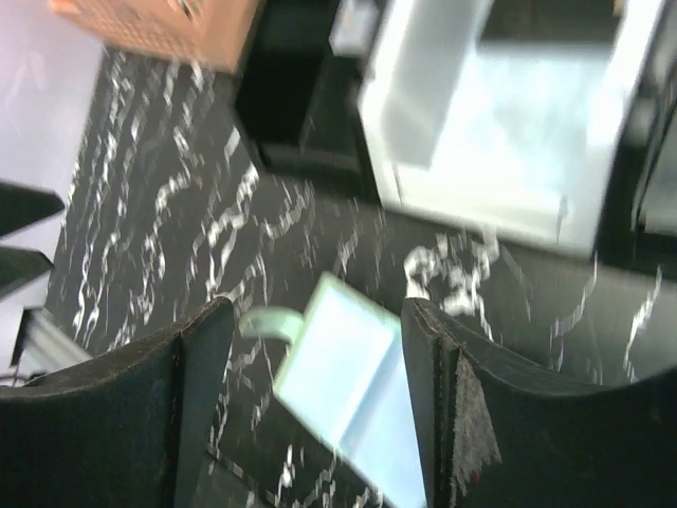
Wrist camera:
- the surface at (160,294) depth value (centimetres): 44.3
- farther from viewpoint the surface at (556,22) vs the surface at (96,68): surface at (96,68)
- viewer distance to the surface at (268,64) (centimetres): 30.2
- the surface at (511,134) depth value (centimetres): 25.0
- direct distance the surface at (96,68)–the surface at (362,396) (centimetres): 62.8
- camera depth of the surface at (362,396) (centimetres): 28.0
